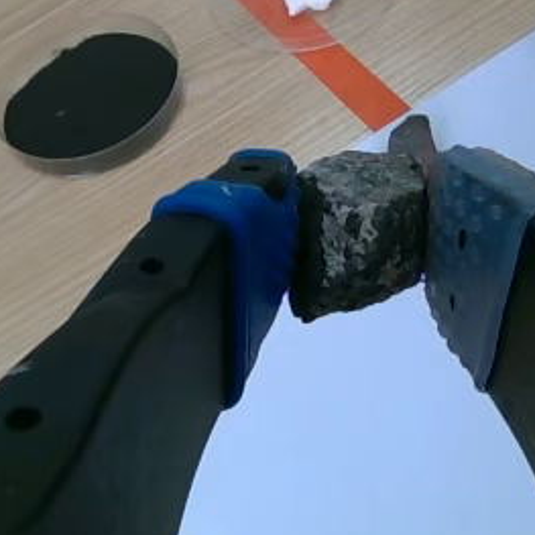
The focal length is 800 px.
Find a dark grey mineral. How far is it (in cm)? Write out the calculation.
Position in the image: (354, 241)
Opposite edges: (358, 151), (358, 310)
Span in the image = 310 - 151 = 159 px
Physical span ≈ 2.9 cm
Distance = focal length × physical span / span in the image = 800 × 2.9 / 159 = 14.6 cm
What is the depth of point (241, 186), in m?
0.126
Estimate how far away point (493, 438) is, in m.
0.257
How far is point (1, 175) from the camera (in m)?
0.353
